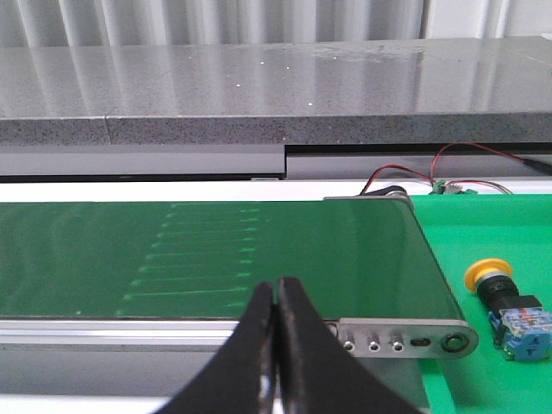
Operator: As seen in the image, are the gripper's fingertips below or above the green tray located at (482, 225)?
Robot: below
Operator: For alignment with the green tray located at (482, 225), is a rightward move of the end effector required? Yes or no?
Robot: yes
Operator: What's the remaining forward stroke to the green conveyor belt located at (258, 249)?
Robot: roughly 19.0 centimetres
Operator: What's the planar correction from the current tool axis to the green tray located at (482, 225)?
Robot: right 21.7 centimetres, then down 11.7 centimetres
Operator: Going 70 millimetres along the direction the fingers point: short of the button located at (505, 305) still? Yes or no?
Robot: yes
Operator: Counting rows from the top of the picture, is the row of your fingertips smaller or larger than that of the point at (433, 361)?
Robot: smaller
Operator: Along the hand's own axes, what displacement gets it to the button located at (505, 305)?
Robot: right 16.7 centimetres, then down 11.5 centimetres, then forward 17.1 centimetres
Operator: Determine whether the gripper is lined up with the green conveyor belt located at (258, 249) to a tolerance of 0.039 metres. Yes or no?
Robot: no
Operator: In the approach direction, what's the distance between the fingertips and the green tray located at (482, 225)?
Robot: roughly 31.8 centimetres
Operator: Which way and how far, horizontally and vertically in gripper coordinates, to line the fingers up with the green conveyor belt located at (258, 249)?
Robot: left 1.6 centimetres, then down 8.0 centimetres
